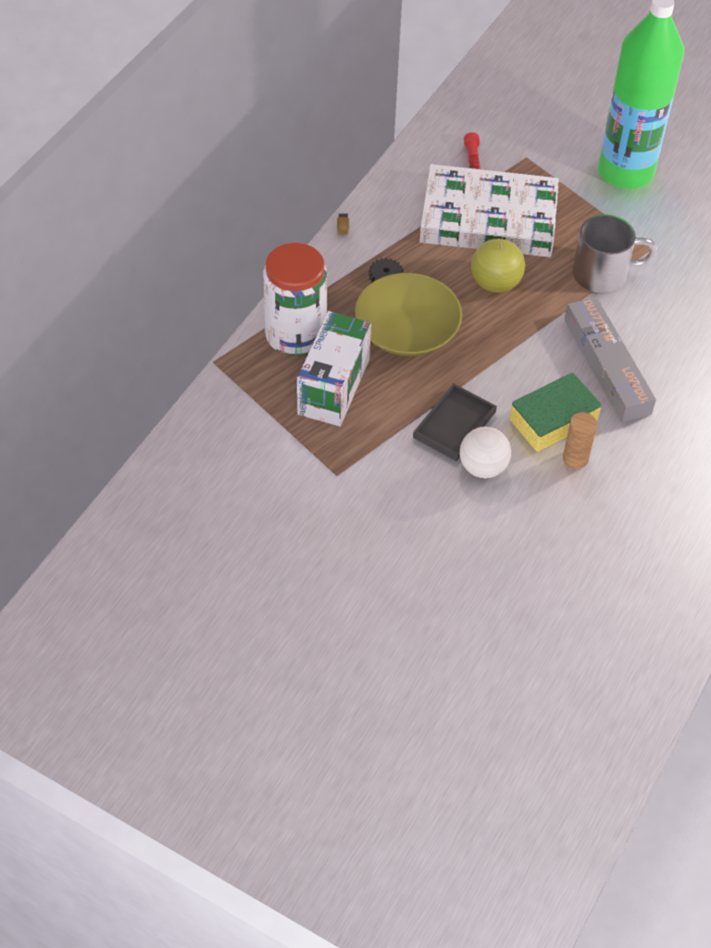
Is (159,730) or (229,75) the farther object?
(229,75)

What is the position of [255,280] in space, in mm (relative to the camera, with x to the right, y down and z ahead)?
(-195, -375, 3027)

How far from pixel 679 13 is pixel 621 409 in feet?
2.906

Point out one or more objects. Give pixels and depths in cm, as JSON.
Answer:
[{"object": "bowl", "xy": [409, 314], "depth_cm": 220.6}, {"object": "mug", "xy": [607, 253], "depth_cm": 218.0}]

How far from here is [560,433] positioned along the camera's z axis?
2.073 metres

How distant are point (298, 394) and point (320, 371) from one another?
47 millimetres

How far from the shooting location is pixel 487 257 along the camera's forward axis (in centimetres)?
219.0

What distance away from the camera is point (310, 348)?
7.058 feet

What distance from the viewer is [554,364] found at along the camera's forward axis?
2.166 m

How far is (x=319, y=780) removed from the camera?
1794 millimetres

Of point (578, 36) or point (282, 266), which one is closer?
point (282, 266)

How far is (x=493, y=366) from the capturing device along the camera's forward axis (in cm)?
216.2

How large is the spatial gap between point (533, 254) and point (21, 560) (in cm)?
102.4

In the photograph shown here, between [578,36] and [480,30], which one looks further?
[480,30]

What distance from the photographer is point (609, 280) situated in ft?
7.291

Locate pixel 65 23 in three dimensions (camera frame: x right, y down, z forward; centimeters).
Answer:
(-71.3, -110.6, 382.3)

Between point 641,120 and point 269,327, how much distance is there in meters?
0.631

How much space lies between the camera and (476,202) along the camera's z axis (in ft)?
7.546
